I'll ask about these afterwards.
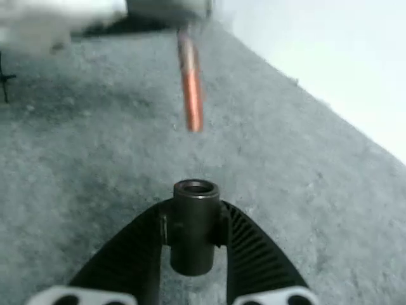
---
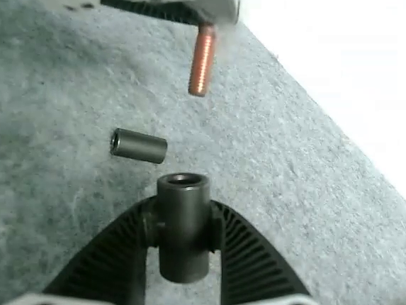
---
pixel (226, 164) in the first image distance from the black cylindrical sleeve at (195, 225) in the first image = 15.8cm
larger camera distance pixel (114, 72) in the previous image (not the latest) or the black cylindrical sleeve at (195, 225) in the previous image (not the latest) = pixel (114, 72) in the previous image (not the latest)
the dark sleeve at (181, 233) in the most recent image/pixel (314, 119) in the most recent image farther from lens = pixel (314, 119) in the most recent image
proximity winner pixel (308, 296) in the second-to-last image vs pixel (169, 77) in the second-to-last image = pixel (308, 296) in the second-to-last image
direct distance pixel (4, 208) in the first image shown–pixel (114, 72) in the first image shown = 17.8cm
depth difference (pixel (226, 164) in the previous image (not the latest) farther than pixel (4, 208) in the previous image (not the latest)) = 9.4cm
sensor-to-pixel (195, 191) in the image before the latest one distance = 12.2cm
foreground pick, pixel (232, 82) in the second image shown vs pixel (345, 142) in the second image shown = pixel (232, 82) in the second image shown
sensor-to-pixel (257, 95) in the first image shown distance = 38.2cm
